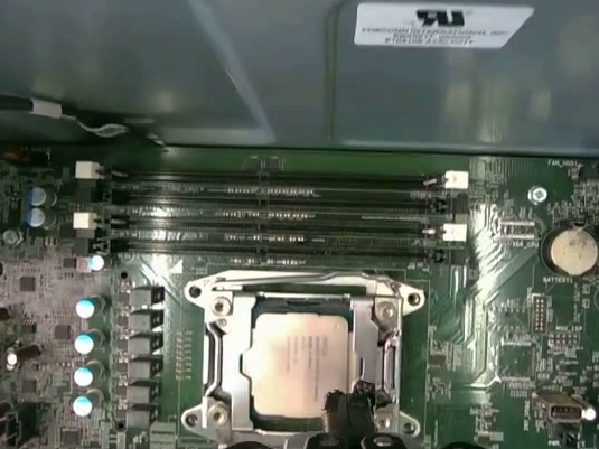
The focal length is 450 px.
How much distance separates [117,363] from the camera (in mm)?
196

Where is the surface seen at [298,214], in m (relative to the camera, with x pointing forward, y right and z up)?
(0.192, 0.000, 0.004)

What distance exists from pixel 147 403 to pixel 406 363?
0.375 feet

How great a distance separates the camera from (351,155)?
0.192m

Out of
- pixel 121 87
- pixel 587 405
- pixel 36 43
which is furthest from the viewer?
pixel 587 405

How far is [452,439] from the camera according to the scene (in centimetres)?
18.7

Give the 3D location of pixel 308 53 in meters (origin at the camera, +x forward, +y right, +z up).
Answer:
(0.102, 0.002, 0.039)

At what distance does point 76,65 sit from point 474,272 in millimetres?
164

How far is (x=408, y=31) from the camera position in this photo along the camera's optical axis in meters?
0.089

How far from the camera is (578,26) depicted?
8.2 centimetres

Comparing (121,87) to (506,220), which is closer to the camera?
(121,87)

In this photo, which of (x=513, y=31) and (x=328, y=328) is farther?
(x=328, y=328)

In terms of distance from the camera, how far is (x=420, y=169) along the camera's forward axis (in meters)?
0.189

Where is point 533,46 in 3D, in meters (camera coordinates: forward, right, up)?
(0.092, 0.050, 0.038)

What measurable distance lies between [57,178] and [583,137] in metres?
0.218

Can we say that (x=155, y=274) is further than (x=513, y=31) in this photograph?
Yes

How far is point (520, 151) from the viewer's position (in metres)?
0.187

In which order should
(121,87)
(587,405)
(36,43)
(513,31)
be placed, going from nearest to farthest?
(513,31) < (36,43) < (121,87) < (587,405)

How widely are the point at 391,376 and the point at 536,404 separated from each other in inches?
2.60

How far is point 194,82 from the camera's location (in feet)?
0.418

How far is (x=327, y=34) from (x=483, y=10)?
30 mm

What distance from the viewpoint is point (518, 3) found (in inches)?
3.01

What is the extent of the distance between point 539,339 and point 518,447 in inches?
1.89
